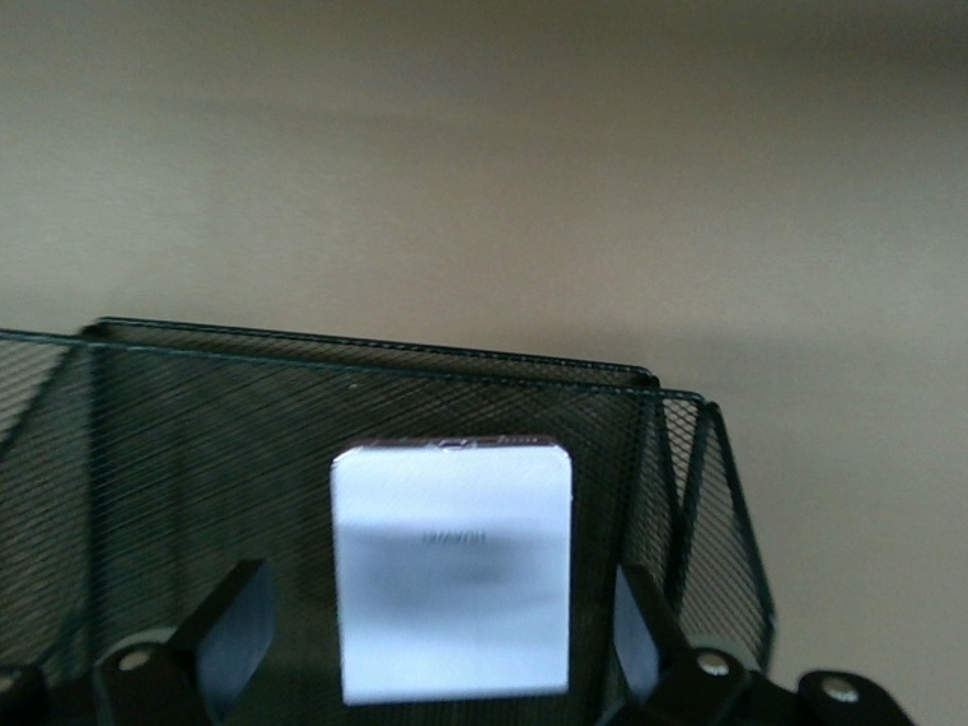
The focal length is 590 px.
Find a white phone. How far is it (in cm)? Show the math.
Location: (451, 528)
Opposite edges: (449, 439), (462, 697)
Span in the image = sqrt((462 - 449)**2 + (697 - 439)**2) = 258 px
Real span ~ 8.4 cm
Distance = focal length * real span / span in the image = 590 * 8.4 / 258 = 19.2 cm
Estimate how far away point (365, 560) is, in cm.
18.1
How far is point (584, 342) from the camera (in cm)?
26.2
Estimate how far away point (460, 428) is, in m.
0.261
